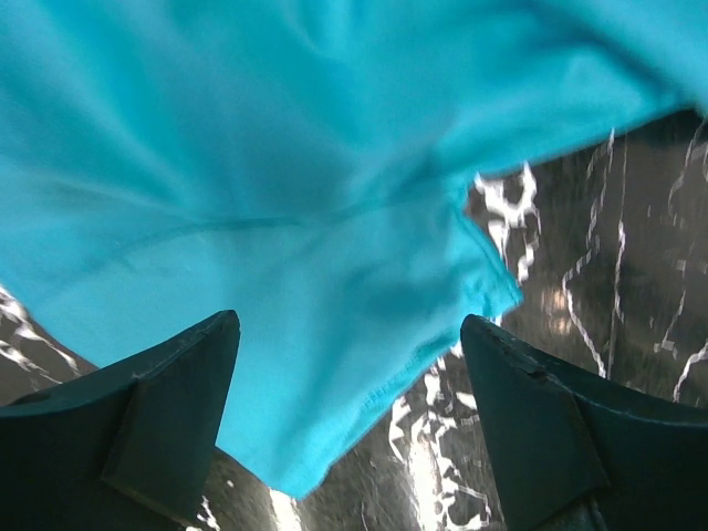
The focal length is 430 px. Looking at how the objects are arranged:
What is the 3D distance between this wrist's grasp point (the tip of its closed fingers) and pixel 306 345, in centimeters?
3.7

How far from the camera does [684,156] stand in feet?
0.575

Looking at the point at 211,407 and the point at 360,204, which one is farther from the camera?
the point at 360,204

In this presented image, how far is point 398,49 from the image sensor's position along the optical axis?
148 millimetres

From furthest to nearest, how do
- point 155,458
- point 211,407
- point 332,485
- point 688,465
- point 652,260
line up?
point 332,485
point 652,260
point 211,407
point 155,458
point 688,465

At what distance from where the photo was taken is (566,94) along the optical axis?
0.156 meters

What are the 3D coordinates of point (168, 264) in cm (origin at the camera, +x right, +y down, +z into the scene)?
(-7.2, -0.2, 16.6)

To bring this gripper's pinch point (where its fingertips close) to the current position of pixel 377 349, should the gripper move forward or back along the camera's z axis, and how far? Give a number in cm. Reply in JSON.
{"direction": "forward", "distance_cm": 2.8}

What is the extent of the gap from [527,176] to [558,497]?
126mm

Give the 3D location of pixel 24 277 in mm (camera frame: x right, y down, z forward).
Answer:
(-127, 3, 164)

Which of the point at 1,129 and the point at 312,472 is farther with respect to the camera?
the point at 312,472

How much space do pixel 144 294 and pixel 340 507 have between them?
0.139 meters

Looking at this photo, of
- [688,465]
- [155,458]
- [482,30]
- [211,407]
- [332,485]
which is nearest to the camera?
[688,465]

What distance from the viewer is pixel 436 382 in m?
0.197

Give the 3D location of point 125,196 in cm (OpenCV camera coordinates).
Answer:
(-7.5, -2.4, 14.0)

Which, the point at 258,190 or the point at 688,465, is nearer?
the point at 688,465

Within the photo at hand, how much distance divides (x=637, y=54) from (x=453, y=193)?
73mm

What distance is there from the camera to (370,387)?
18.3 centimetres

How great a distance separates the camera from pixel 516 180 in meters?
0.173

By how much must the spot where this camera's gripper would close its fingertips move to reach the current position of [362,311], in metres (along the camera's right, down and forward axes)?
(0.005, -0.002, 0.025)

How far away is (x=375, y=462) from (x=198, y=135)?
0.164 meters

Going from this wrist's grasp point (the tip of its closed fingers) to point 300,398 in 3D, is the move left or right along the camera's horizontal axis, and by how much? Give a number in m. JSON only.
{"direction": "left", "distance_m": 0.022}

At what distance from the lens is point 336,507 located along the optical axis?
0.213 m

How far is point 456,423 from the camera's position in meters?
0.204

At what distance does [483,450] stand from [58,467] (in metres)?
0.193

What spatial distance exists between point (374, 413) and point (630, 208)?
5.56 inches

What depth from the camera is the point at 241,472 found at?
0.202 m
